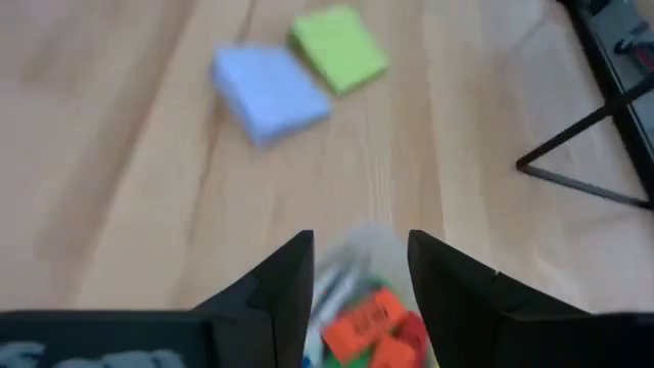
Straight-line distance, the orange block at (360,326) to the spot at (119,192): 0.163 m.
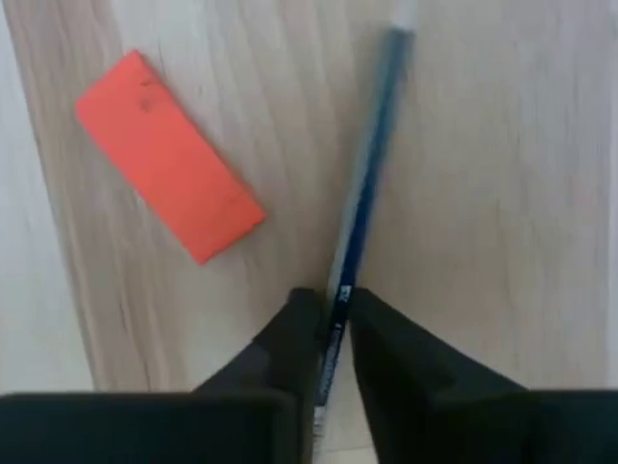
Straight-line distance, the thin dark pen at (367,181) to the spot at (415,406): 0.048 m.
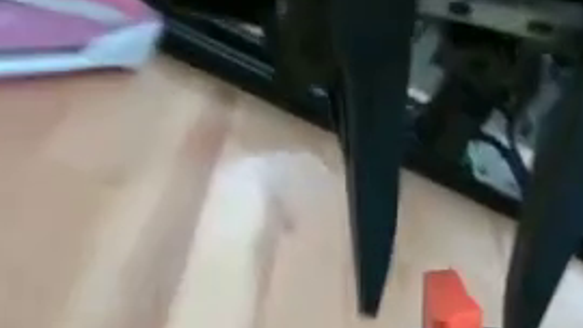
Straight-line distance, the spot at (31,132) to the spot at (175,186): 0.082 m.
